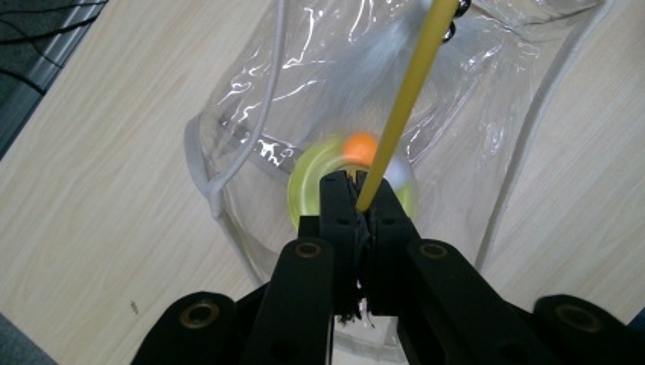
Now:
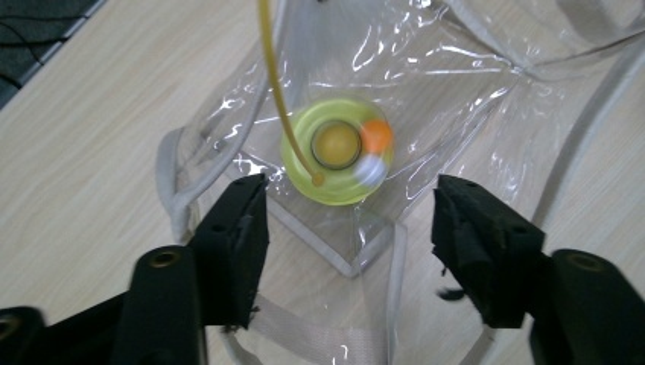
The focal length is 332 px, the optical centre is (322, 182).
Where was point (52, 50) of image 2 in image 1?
[56, 45]
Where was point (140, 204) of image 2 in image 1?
[169, 187]
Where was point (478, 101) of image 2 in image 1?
[471, 61]
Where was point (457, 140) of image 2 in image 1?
[452, 102]
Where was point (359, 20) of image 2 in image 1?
out of view
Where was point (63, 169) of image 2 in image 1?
[96, 162]
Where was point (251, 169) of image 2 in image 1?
[263, 148]
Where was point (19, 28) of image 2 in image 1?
[17, 23]
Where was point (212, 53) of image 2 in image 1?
[215, 41]
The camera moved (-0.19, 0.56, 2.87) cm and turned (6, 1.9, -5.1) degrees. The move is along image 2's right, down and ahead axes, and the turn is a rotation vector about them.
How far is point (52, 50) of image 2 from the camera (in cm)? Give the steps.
Match in image 1: (56, 45)
Lens distortion: small
With the camera's turn undone = (56, 45) rotated by (-6, -1.9, 5.1) degrees = (60, 58)
Shift in x = 60 - 52 = 8 px, too small to triangulate
Depth ~ 101.4 cm
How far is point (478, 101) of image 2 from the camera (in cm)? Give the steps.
Match in image 1: (471, 61)
Lens distortion: small
With the camera's turn undone = (471, 61) rotated by (-6, -1.9, 5.1) degrees = (462, 113)
Shift in x = 462 - 478 = -16 px
Pixels from centre = 462 - 322 = 140 px
Depth = (focal length * move right - pixels from centre * move ahead) / shift = (332 * (-0.19) - 140 * 2.87) / (-16) = (-63.08 - 401.8) / (-16) = -464.88 / (-16) = 29.1 cm
